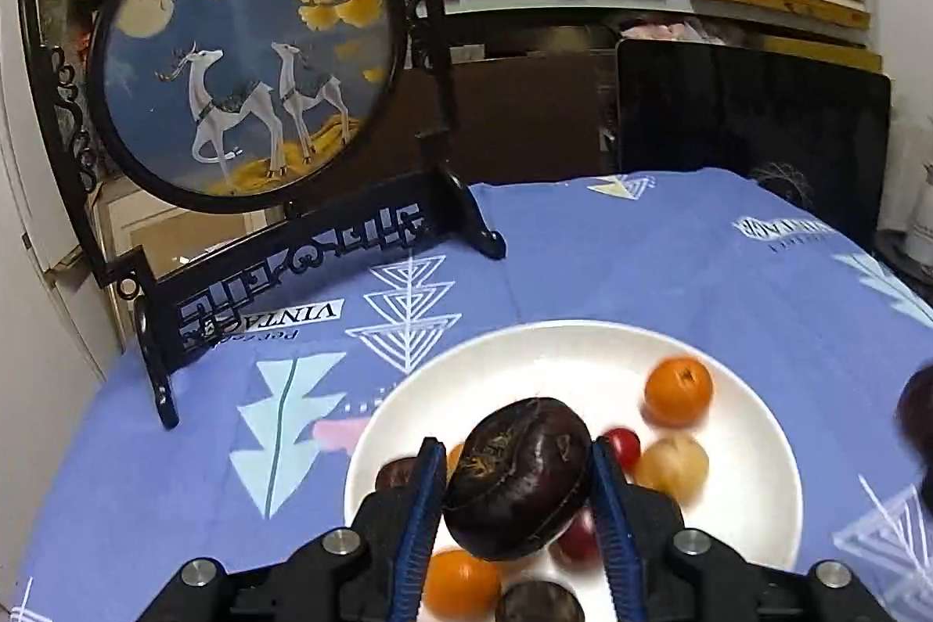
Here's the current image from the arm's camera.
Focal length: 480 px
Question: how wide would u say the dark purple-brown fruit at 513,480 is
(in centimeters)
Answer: 4.2

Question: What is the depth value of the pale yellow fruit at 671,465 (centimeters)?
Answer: 24.4

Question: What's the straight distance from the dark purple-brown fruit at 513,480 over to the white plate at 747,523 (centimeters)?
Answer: 20.2

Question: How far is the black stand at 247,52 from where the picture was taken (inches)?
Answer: 12.5

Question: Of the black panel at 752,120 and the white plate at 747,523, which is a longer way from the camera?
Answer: black panel

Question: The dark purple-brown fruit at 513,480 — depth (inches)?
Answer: 4.0

